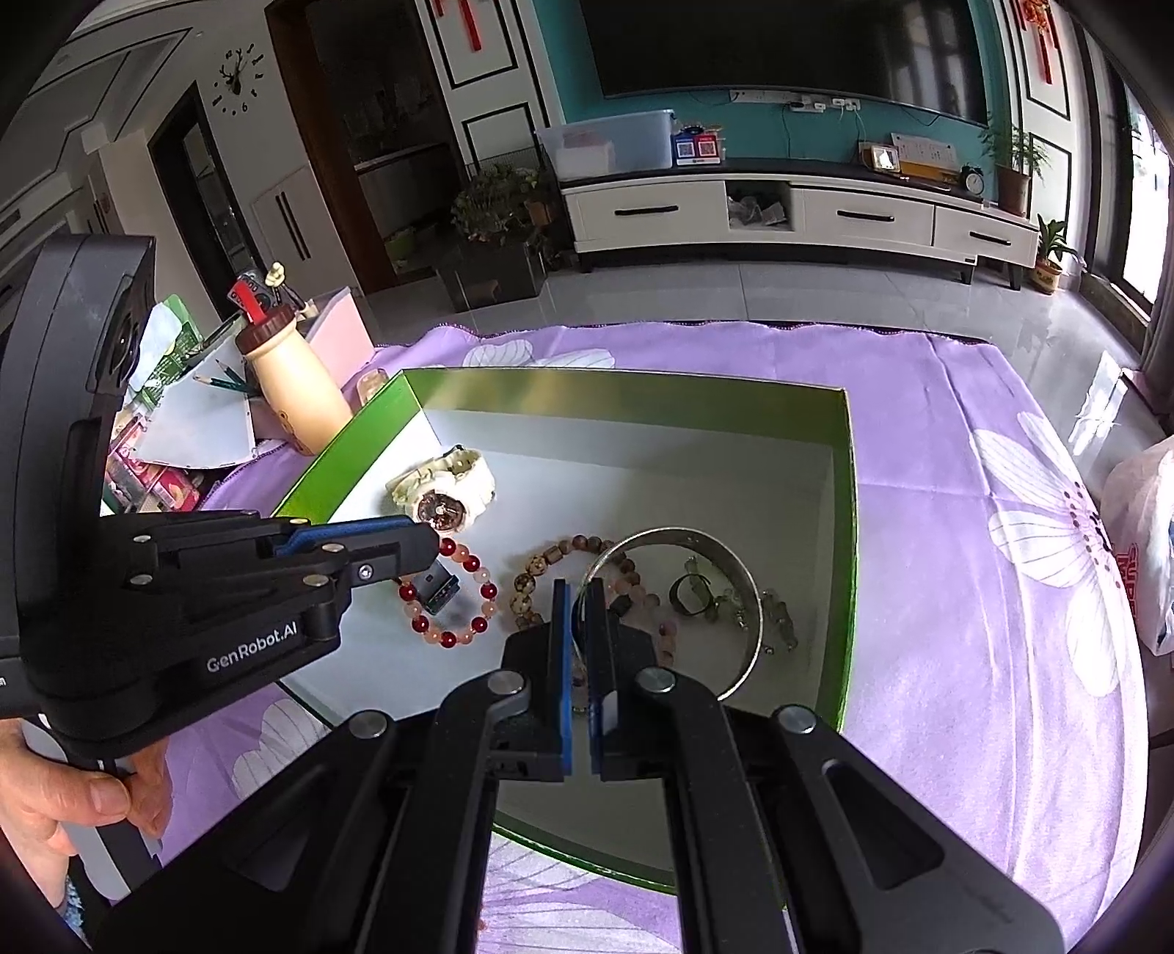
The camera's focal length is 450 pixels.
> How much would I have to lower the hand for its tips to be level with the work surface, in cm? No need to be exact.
8 cm
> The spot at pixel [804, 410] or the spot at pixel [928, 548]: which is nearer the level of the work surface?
the spot at pixel [928, 548]
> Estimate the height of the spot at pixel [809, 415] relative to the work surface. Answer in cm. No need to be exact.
6 cm
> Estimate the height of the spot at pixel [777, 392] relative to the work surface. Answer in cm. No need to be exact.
7 cm
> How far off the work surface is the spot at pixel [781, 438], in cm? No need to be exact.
4 cm
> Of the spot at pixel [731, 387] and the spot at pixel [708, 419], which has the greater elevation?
the spot at pixel [731, 387]
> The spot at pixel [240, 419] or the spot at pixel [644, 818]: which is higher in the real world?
the spot at pixel [240, 419]
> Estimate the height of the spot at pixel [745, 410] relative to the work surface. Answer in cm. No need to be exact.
6 cm
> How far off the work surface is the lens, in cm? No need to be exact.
20 cm
